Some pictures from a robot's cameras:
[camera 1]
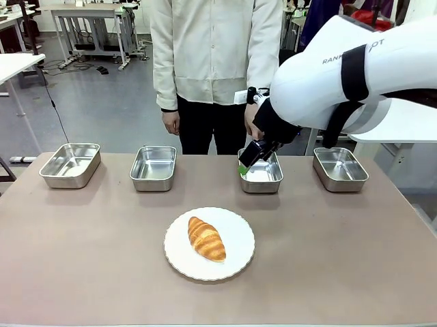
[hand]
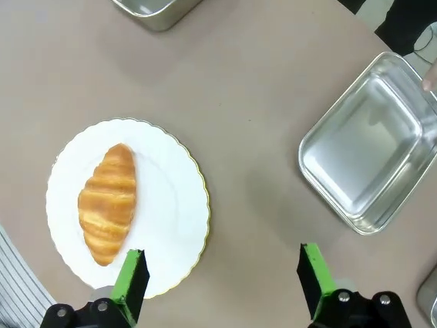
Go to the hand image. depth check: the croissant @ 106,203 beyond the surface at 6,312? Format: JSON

{"result": false}

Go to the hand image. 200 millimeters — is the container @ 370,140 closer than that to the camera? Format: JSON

{"result": false}

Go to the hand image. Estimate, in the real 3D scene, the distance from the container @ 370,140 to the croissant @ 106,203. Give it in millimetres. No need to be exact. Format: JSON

{"result_mm": 316}

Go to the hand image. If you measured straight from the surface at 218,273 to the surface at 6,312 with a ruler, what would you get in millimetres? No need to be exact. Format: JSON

{"result_mm": 646}

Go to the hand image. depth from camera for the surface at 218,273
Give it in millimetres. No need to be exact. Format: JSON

{"result_mm": 315}

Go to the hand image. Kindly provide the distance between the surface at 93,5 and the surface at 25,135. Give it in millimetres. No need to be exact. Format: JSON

{"result_mm": 223}

